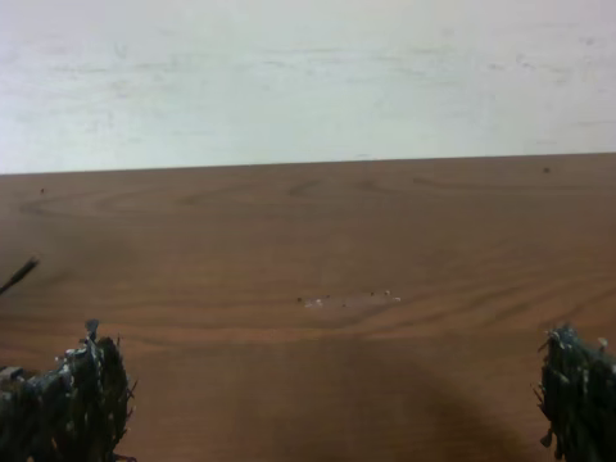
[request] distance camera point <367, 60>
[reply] 531 mm
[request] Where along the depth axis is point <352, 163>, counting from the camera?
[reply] 582 mm
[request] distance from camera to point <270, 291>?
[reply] 363 mm
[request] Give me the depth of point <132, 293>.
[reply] 374 mm
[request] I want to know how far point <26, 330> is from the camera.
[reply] 344 mm
